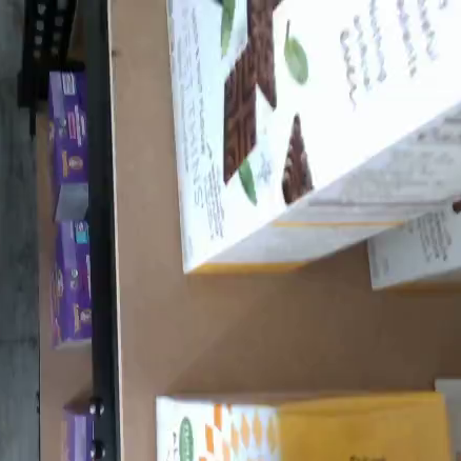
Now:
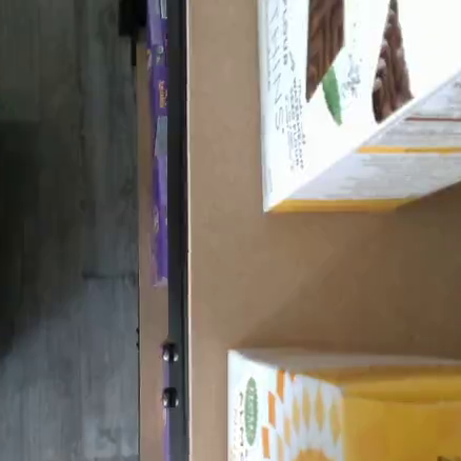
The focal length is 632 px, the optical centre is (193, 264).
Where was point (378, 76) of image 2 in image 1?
[286, 170]
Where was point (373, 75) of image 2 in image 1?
[281, 169]
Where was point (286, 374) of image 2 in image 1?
[223, 406]
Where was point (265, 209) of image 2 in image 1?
[185, 272]
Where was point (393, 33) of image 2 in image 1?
[297, 141]
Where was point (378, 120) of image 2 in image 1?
[287, 203]
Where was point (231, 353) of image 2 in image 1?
[159, 399]
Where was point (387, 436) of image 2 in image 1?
[311, 443]
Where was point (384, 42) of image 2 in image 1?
[290, 147]
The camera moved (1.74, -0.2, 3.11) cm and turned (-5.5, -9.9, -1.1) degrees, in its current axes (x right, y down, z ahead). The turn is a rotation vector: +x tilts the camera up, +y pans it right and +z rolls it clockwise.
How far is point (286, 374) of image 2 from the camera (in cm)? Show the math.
Same point in image 1: (223, 406)
Lens distortion: small
Corrected for the turn = (223, 406) rotated by (5.5, 9.9, 1.1) degrees = (331, 347)
Disparity in x = 331 - 286 = 45 px
Pixels from centre = 331 - 193 = 138 px
Depth = (focal length * move right - pixels from centre * move ahead) / disparity = (632 * 1.74 - 138 * 3.11) / 45 = (1099.68 - 429.18) / 45 = 670.5 / 45 = 14.9 cm
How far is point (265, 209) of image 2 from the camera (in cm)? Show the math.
Same point in image 1: (185, 272)
Lens distortion: small
Corrected for the turn = (185, 272) rotated by (5.5, 9.9, 1.1) degrees = (296, 212)
Disparity in x = 296 - 265 = 31 px
Pixels from centre = 296 - 193 = 103 px
Depth = (focal length * move right - pixels from centre * move ahead) / disparity = (632 * 1.74 - 103 * 3.11) / 31 = (1099.68 - 320.33) / 31 = 779.35 / 31 = 25.1 cm
